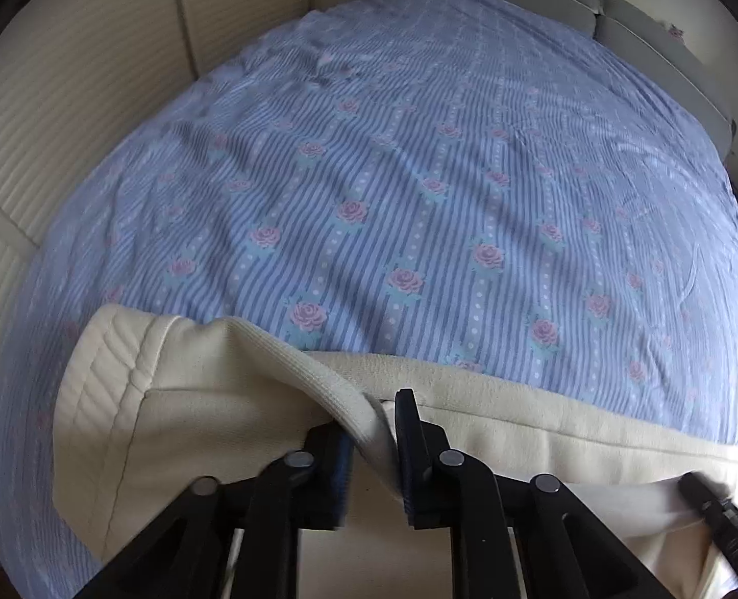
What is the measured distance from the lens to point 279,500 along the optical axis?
2.31 inches

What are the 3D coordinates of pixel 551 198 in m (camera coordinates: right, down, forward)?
(0.164, -0.094, 0.239)

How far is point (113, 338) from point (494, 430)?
228 millimetres

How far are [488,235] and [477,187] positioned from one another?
4.9cm

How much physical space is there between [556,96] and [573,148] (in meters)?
0.172

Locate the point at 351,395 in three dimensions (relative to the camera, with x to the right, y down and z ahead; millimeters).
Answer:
(-6, 32, 101)

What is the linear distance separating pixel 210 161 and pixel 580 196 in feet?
1.159

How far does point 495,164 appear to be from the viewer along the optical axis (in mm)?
250

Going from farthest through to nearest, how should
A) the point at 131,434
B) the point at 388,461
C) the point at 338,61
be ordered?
1. the point at 338,61
2. the point at 131,434
3. the point at 388,461

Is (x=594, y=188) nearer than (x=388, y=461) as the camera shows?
No

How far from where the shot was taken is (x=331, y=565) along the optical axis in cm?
10.8

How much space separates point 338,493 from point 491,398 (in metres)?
0.121

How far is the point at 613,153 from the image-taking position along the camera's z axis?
12.07 inches

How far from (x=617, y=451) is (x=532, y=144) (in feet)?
0.990

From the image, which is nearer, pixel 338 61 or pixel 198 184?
pixel 198 184

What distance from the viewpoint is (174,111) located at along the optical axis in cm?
29.7

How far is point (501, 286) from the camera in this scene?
196 mm

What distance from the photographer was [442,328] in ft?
0.598

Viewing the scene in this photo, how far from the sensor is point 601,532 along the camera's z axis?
40 millimetres

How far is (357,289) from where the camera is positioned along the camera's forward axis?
19.0cm

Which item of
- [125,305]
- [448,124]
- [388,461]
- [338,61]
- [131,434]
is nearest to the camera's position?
[388,461]

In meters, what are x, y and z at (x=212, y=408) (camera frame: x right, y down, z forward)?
(-0.078, 0.053, 0.134)

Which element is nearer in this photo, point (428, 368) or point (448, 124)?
point (428, 368)
